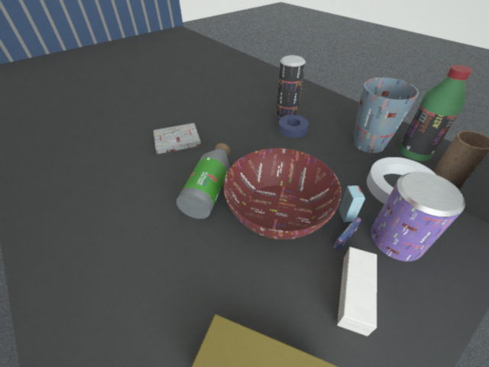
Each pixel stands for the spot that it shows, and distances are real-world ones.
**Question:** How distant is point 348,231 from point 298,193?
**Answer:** approx. 0.11 m

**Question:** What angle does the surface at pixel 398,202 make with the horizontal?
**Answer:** approx. 90°

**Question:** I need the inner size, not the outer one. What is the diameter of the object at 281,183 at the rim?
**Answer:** approx. 0.17 m

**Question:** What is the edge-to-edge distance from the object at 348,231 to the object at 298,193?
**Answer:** approx. 0.03 m

